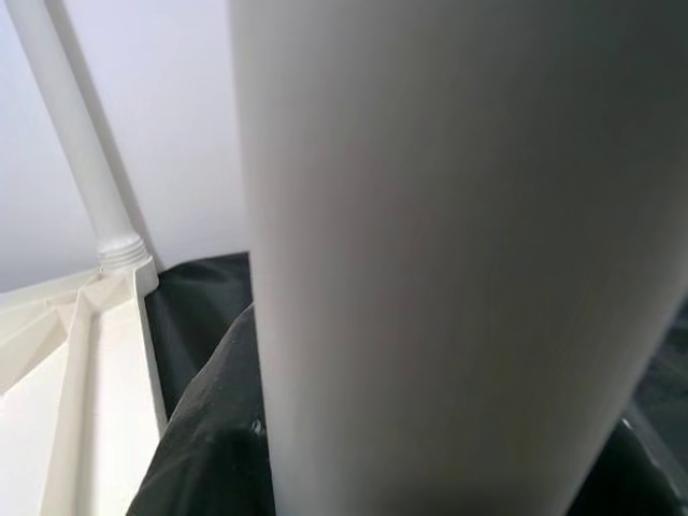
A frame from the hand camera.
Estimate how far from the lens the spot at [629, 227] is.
Judging by eye, the spot at [629, 227] is 0.046 meters from the camera.
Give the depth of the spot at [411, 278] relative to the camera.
Looking through the camera, the spot at [411, 278] is about 0.048 meters away.
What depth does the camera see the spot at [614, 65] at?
The z-distance from the camera to the spot at [614, 65] is 0.040 meters.
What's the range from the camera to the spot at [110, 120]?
The estimated depth of the spot at [110, 120] from the camera is 0.564 meters.
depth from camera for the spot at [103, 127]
The distance from the camera to the spot at [103, 127] is 0.564 meters.
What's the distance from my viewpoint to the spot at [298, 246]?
The camera's distance to the spot at [298, 246] comes out to 0.052 meters.
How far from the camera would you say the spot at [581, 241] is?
In this image, the depth of the spot at [581, 241] is roughly 0.045 meters.
